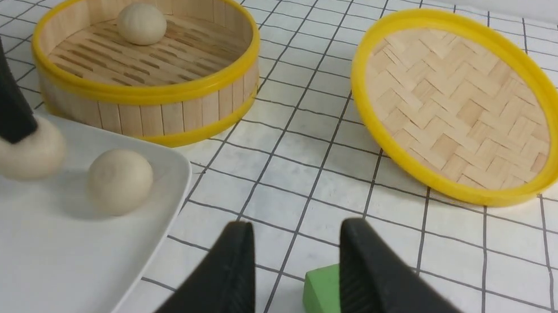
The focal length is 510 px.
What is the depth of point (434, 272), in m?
0.384
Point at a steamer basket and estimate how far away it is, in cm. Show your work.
Pixel: (146, 94)
Edge pixels: (34, 61), (257, 67)
Size in the image = sqrt((257 - 34)^2 + (67 - 61)^2) = 223 px
Physical size: about 20.4 cm
Distance from the camera = focal length * physical size / size in the image = 510 * 20.4 / 223 = 46.7 cm
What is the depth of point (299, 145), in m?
0.488
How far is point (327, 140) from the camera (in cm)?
49.7
